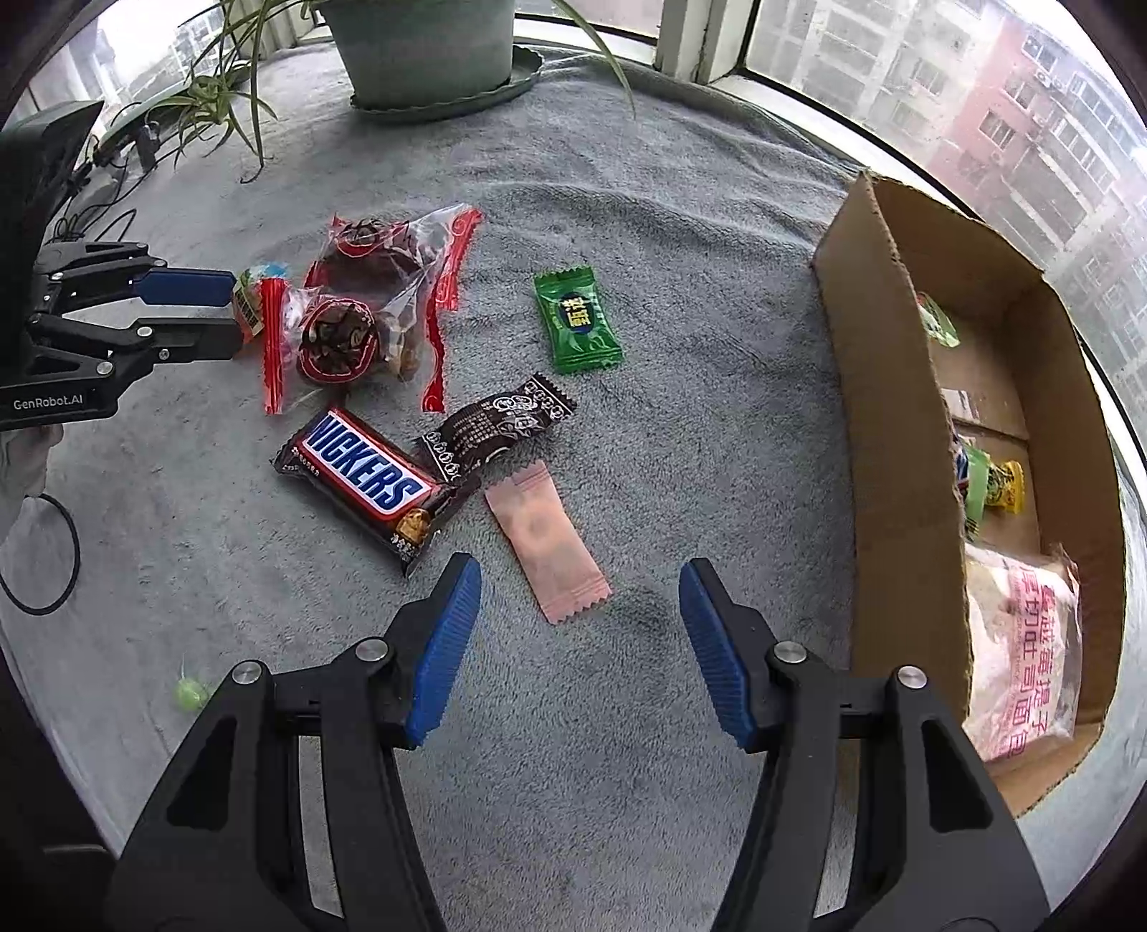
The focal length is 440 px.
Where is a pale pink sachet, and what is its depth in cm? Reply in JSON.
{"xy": [548, 540], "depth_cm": 13.6}
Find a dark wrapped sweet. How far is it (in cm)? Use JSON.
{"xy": [497, 426], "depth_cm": 13.7}
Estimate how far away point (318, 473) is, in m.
0.126
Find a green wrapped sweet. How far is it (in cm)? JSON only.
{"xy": [575, 322], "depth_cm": 16.1}
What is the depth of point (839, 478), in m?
0.149
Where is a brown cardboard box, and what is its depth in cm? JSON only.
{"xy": [890, 401], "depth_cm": 12.1}
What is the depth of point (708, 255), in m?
0.183
